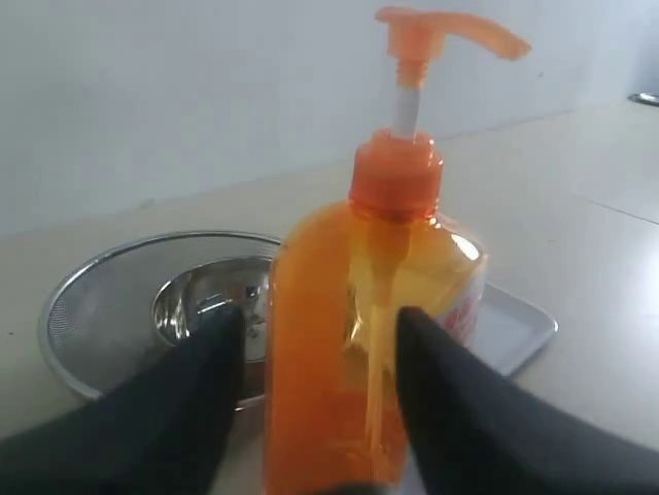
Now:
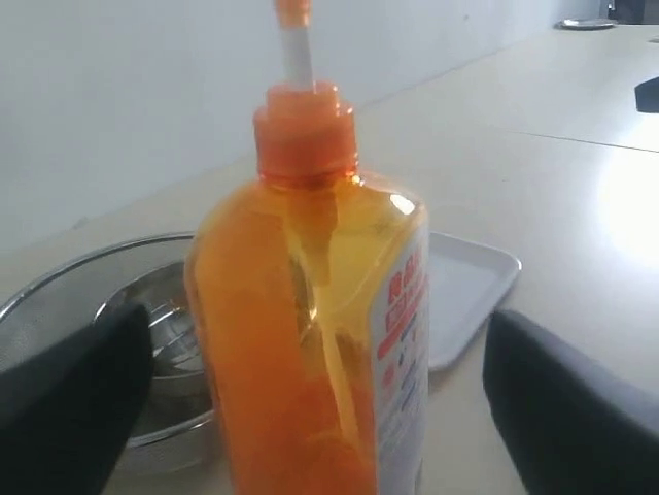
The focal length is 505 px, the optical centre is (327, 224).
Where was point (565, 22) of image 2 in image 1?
[641, 95]
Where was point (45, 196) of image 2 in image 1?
[125, 174]
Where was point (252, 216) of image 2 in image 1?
[338, 235]
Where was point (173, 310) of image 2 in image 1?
[225, 301]
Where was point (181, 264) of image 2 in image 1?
[240, 260]
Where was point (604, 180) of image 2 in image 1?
[657, 262]
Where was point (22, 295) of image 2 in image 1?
[96, 261]
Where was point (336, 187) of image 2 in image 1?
[413, 224]
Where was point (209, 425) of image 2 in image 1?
[249, 410]
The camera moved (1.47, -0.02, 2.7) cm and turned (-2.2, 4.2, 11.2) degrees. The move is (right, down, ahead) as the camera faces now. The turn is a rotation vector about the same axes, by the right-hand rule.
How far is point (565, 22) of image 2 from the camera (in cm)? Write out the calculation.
In image 1: (641, 95)
Lens distortion: small
With the camera's turn undone = (641, 95) rotated by (2.2, -4.2, -11.2) degrees = (564, 26)
Shift in y = 26 - 22 = 4 px, too small to triangulate
Estimated depth ≈ 166.7 cm
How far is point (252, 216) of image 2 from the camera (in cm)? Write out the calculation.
In image 1: (338, 235)
Lens distortion: small
With the camera's turn undone = (338, 235) rotated by (2.2, -4.2, -11.2) degrees = (301, 217)
Shift in x = 301 - 252 = 49 px
Pixels from centre = 301 - 327 = -26 px
Depth = (focal length × move right - pixels from centre × move ahead) / shift = (505 × 1.47 - (-26) × 2.7) / 49 = (742.35 - (-70.2)) / 49 = 812.55 / 49 = 16.6 cm
